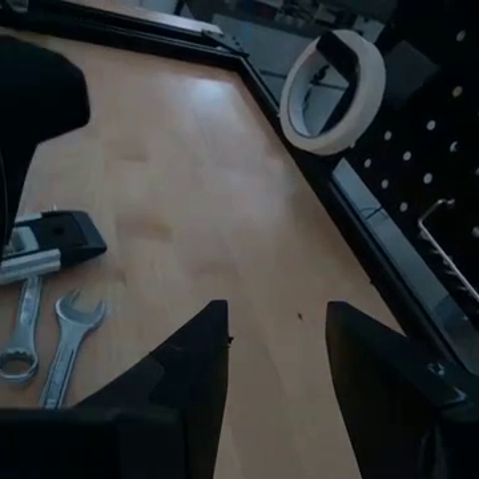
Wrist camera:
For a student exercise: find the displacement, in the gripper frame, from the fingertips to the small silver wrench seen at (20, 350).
12.8 centimetres to the left, then 8.3 centimetres down, then 10.3 centimetres forward

